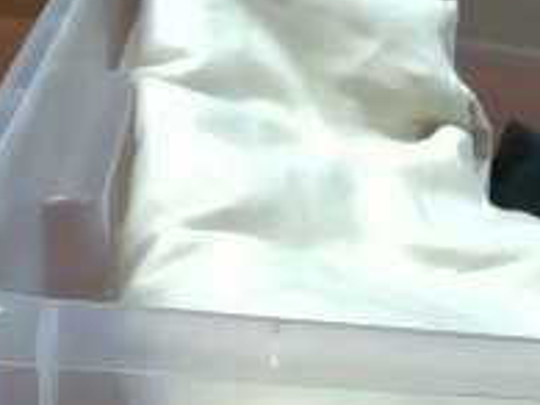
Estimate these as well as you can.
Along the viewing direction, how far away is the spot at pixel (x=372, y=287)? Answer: 29.4cm
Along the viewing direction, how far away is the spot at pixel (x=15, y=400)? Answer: 19.2cm
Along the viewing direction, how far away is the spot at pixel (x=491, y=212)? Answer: 36.1cm
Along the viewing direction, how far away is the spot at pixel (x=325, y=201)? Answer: 31.9cm
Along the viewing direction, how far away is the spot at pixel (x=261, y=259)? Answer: 27.1cm
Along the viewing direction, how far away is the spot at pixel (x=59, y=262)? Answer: 25.4cm
